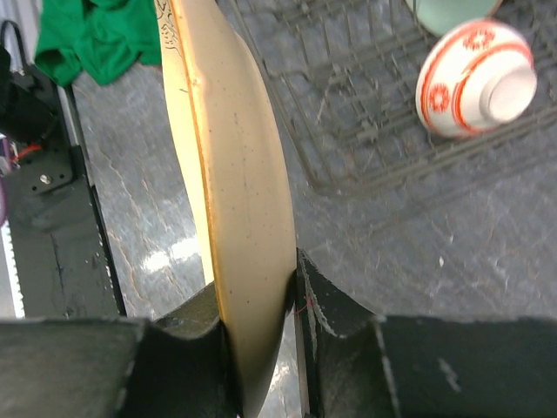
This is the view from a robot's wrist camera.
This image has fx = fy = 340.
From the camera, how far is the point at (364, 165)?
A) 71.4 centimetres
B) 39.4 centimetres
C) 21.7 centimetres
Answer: B
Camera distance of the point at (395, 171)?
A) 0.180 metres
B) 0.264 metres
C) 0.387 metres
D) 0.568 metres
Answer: C
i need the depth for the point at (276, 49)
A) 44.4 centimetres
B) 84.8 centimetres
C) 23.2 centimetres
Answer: A
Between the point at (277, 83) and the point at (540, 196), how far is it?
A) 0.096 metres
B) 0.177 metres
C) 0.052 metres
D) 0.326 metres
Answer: D
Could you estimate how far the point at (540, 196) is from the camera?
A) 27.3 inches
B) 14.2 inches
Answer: B
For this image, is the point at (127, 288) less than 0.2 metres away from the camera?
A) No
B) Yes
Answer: A
